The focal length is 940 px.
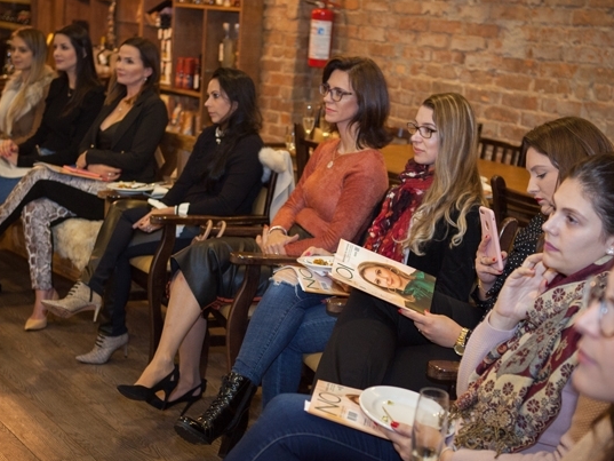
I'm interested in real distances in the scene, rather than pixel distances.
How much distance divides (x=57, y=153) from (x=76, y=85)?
40cm

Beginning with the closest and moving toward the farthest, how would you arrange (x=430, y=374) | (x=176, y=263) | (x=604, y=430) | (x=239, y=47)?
(x=604, y=430) < (x=430, y=374) < (x=176, y=263) < (x=239, y=47)

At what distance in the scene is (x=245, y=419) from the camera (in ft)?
9.98

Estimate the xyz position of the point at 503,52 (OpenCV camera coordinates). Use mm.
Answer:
(1059, -961, 5054)

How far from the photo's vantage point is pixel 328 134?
4.97 metres

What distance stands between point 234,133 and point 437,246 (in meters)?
1.37

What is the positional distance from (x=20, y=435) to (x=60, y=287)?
1.85m

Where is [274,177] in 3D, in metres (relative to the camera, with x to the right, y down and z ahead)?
(-0.13, -0.22, 3.90)

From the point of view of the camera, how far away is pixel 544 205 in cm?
250

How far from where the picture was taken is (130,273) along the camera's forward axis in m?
3.92

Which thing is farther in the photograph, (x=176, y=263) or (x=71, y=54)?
(x=71, y=54)

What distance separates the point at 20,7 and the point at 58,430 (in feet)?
24.0

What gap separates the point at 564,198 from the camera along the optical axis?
2018mm

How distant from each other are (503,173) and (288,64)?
2.41 meters

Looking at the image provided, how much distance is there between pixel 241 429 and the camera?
9.99 ft

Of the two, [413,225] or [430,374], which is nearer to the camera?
[430,374]

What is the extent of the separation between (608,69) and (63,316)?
2788mm

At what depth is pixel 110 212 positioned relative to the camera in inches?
155

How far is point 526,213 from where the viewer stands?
10.6 feet

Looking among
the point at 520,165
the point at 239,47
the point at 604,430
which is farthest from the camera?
the point at 239,47

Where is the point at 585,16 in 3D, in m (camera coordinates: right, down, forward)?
(1.37, -1.05, 4.60)

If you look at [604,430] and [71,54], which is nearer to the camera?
[604,430]

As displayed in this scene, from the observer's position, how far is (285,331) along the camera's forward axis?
9.74ft
